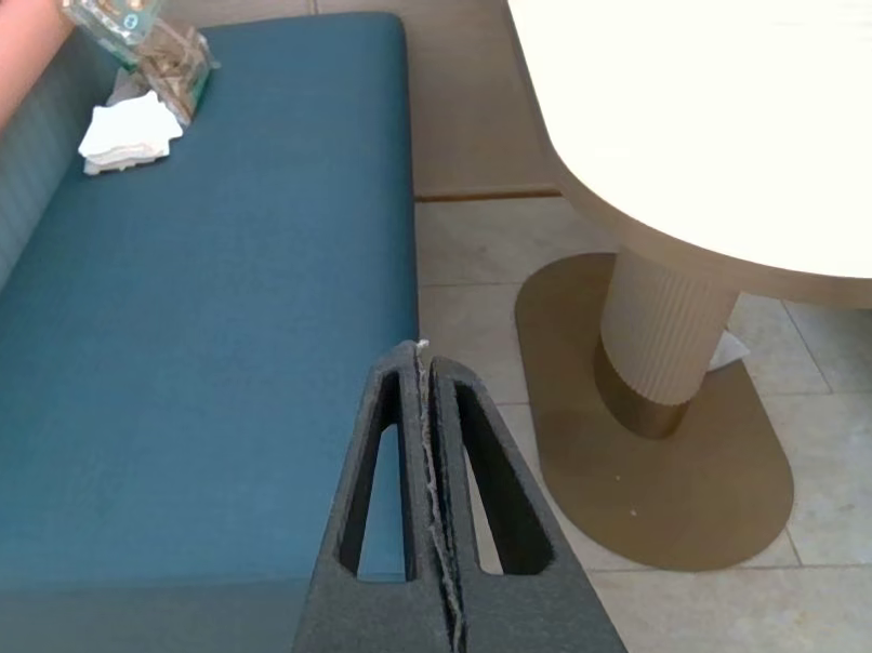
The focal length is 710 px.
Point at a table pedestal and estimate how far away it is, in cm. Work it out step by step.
Location: (662, 457)
Edge pixels: (537, 431), (757, 393)
Span in pixels = √((757 − 537)² + (431 − 393)²) = 223 px
Actual span ≈ 39.5 cm
Distance = focal length × actual span ÷ span in pixels = 710 × 39.5 ÷ 223 = 125.8 cm
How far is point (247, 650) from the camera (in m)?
0.698
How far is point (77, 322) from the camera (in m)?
0.809
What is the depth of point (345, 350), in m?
0.741
